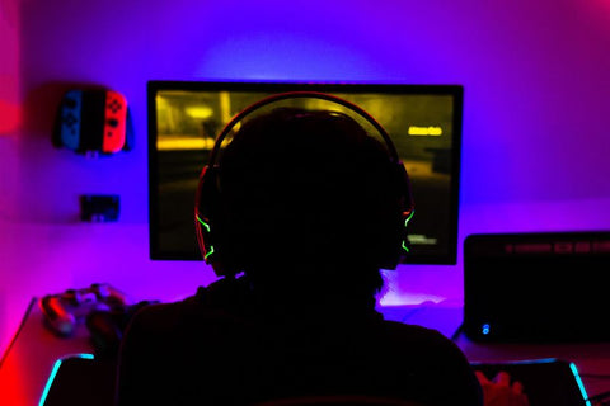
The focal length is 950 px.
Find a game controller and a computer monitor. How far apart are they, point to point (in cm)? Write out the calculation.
Game controller: at (78, 306), depth ≈ 155.9 cm
Computer monitor: at (386, 103), depth ≈ 152.7 cm
Difference across the image ≈ 60.1 cm
Depth difference = 155.9 − 152.7 = 3.2 cm
Total distance = √(difference across the image² + depth difference²) = √(60.1² + 3.2²) = 60.2 cm
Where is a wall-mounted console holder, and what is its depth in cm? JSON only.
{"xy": [93, 122], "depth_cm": 157.0}
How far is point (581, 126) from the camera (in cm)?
171.3
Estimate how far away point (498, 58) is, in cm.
168.3
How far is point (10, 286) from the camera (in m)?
1.640
